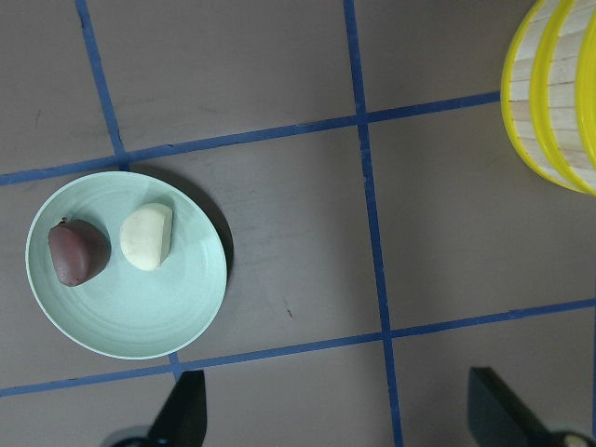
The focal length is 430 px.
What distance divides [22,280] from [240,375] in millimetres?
256

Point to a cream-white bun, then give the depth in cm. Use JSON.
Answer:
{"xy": [147, 237], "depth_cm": 40.5}

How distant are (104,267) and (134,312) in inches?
2.29

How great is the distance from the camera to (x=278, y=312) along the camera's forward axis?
1.545 ft

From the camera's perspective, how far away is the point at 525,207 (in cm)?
44.6

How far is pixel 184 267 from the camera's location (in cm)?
45.2

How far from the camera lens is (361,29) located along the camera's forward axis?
401 mm

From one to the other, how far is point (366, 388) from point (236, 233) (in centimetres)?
23.6

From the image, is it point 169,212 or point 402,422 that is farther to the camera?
point 402,422

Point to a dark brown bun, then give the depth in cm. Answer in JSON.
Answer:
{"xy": [74, 254], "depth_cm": 40.9}

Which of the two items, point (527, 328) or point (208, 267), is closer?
point (208, 267)

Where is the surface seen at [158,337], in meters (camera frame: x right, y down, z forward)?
(-0.154, 0.123, 0.463)

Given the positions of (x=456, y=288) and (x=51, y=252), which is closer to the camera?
(x=51, y=252)

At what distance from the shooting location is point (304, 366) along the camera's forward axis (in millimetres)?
488

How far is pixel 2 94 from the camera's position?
0.410 m

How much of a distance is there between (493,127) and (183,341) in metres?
0.382

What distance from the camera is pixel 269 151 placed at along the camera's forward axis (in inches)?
16.82

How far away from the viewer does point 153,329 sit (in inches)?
18.34

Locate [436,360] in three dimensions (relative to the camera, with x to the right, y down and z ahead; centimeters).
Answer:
(15.3, 15.7, 48.9)

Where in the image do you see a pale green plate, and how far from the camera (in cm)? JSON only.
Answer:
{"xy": [140, 316], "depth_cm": 46.4}
